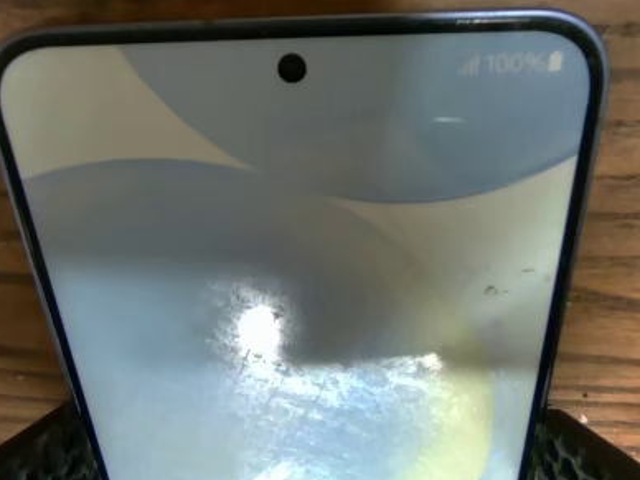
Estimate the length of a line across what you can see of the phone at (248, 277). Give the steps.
Physical size ≈ 7.7 cm
Opposite edges: (36, 281), (569, 272)
Apparent size = √((569 - 36)² + (281 - 272)²) = 533 px
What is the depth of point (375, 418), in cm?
8.6
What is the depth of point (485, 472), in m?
0.09
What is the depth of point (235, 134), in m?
0.07
